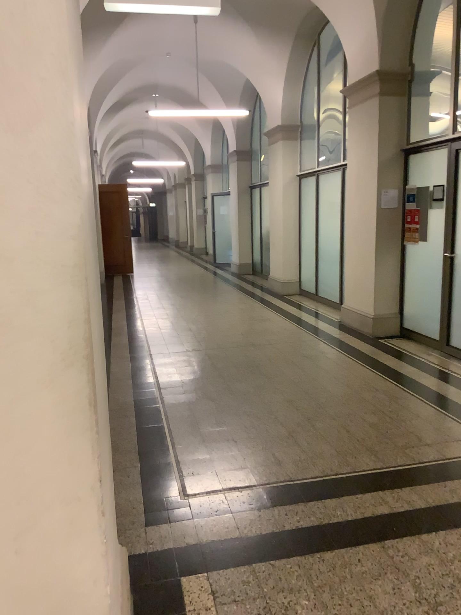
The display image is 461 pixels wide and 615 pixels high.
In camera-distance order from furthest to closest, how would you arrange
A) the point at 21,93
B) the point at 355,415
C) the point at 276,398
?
1. the point at 276,398
2. the point at 355,415
3. the point at 21,93

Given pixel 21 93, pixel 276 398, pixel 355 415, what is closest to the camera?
pixel 21 93

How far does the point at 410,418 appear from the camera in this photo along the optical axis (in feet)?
12.2

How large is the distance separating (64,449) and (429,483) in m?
2.37

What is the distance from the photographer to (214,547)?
2336mm

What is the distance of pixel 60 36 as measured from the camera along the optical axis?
99cm

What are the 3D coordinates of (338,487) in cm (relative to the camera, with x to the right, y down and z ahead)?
(60, 103, 282)

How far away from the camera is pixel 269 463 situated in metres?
3.11

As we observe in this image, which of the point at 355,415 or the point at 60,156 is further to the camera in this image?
the point at 355,415

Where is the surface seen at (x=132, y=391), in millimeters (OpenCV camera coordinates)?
(-836, 779, 4387)

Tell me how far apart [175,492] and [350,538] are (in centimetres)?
96

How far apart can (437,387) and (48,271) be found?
3973mm

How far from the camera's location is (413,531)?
2.43 m

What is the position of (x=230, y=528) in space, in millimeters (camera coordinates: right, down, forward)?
(5, 1102, 2473)

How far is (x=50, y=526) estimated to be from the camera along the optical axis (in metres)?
1.11

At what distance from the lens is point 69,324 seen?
42.0 inches

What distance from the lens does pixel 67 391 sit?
43.0 inches

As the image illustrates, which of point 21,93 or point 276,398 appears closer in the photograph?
point 21,93

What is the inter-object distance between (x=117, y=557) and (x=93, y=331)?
0.78 metres

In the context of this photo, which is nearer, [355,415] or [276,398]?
[355,415]

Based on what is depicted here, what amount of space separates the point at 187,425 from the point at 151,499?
3.24ft

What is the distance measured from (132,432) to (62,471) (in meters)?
2.57

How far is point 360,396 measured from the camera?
4.18 metres
